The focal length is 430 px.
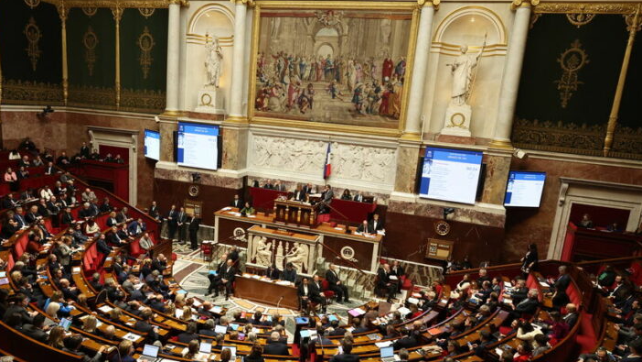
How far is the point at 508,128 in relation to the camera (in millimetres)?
16018

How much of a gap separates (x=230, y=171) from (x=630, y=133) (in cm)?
1478

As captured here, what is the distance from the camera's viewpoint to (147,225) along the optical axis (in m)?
17.2

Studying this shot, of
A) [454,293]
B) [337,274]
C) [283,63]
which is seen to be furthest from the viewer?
[283,63]

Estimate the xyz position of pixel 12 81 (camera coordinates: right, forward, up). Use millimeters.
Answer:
(-13383, 18254, 4309)

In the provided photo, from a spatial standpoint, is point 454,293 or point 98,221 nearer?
point 454,293

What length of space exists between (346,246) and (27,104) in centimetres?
1555

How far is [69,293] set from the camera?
9212mm

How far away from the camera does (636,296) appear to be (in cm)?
1031

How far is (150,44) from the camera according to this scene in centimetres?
1965

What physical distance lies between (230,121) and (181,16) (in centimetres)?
534

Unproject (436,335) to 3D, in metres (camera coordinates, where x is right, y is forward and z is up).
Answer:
(2.47, 9.35, -3.33)

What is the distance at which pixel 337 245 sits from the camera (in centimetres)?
1607

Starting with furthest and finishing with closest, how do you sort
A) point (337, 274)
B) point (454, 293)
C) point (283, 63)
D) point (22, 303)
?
point (283, 63) > point (337, 274) > point (454, 293) > point (22, 303)

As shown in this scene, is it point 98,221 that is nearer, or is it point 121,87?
point 98,221

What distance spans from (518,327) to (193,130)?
573 inches

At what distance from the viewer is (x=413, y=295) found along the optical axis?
1265cm

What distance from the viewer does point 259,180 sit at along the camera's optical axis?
1894 cm

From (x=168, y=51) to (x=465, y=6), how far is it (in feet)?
40.3

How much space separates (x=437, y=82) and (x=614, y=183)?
23.1 ft

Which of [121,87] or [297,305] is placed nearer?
[297,305]

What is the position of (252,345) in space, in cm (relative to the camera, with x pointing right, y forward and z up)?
(-125, 773, -298)

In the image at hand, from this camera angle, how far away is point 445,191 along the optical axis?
1637cm
